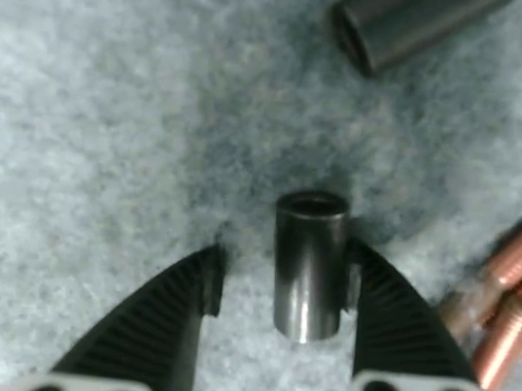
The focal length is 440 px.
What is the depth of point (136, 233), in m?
0.113
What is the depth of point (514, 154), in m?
0.109
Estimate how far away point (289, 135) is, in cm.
10.5
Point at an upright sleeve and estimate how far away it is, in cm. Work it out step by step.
Pixel: (312, 266)
Edge pixels: (310, 341), (313, 190)
Size in the image = sqrt((313 - 310)^2 + (341 - 190)^2) = 151 px
Physical size: about 3.8 cm
Depth = focal length * physical size / size in the image = 440 * 3.8 / 151 = 11.1 cm
